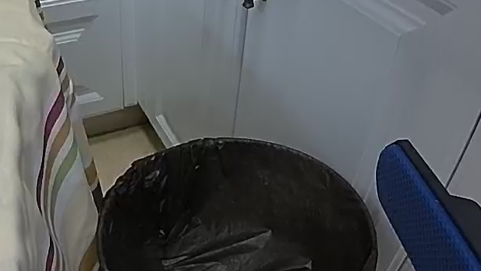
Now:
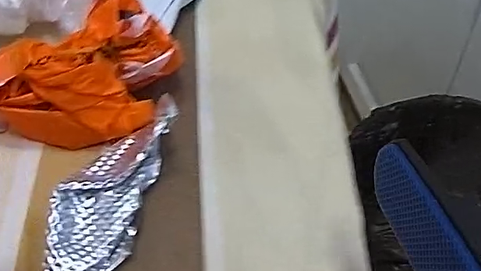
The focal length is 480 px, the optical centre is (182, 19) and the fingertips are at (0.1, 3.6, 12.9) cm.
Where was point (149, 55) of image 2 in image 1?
out of view
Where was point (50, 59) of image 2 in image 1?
out of view
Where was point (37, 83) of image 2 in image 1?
out of view
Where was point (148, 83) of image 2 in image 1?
out of view
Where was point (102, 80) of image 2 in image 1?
out of view
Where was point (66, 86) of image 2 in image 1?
out of view
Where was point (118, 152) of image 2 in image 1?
out of view
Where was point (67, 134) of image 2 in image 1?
out of view
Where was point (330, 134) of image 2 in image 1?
[5, 195]
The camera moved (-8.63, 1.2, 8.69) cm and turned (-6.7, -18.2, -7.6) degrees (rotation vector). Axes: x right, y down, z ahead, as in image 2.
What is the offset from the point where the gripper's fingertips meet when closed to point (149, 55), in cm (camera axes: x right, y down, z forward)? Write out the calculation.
Same point in image 1: out of view, so can't triangulate
Depth ≈ 18.3 cm
Right of the camera = (x - centre x) × depth / focal length = (149 - 182) × 18.3 / 480 = -1.3 cm
Down from the camera = (y - centre y) × depth / focal length = (55 - 19) × 18.3 / 480 = 1.4 cm
Offset = (right, down, depth) - fingertips = (-1.3, 1.4, 18.3) - (0.1, 3.6, 12.9) = (-1.4, -2.2, 5.4) cm
Is that point where the fingertips would close? no
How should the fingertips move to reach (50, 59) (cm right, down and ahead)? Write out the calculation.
Same point in image 1: out of view, so can't triangulate
Depth ≈ 16.7 cm
Right of the camera = (x - centre x) × depth / focal length = (50 - 182) × 16.7 / 480 = -4.6 cm
Down from the camera = (y - centre y) × depth / focal length = (59 - 19) × 16.7 / 480 = 1.4 cm
Offset = (right, down, depth) - fingertips = (-4.6, 1.4, 16.7) - (0.1, 3.6, 12.9) = (-4.7, -2.2, 3.8) cm
Is that point where the fingertips would close? no
